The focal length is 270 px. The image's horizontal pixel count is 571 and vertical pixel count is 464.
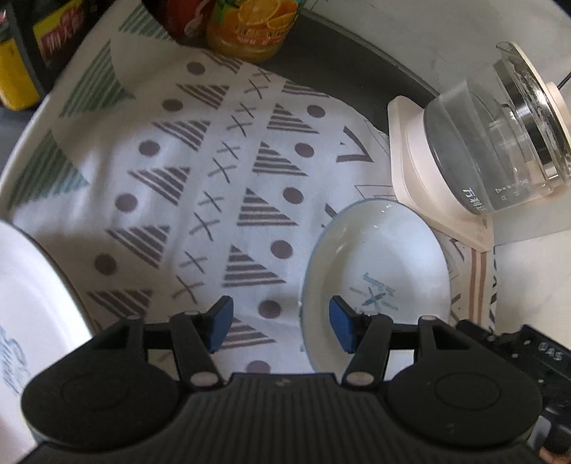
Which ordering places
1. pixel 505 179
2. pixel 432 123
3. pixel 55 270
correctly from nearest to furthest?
pixel 55 270
pixel 505 179
pixel 432 123

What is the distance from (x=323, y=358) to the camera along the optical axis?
190 mm

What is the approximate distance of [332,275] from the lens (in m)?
0.21

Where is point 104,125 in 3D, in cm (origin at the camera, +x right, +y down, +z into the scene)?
(-14.3, -9.1, 16.3)

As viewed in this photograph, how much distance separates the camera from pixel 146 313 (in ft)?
0.51

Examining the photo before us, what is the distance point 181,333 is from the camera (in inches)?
3.23

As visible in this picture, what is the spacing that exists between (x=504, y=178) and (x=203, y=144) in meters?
0.26

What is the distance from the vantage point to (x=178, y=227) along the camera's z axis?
0.578 ft

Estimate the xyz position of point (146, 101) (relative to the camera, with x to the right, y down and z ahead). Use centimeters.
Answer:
(-11.4, -11.5, 18.0)

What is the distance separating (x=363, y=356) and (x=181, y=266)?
13.8 centimetres

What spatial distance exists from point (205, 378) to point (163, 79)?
23.5 centimetres

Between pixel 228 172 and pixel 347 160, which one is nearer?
pixel 228 172

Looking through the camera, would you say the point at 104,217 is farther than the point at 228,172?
No

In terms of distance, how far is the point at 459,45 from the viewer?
0.20 meters

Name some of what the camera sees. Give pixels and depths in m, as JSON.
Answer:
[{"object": "patterned cloth", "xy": [214, 186], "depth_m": 0.191}]

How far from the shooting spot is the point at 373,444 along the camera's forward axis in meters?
0.04

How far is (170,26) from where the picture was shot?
18.3 cm

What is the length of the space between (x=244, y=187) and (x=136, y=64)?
155mm
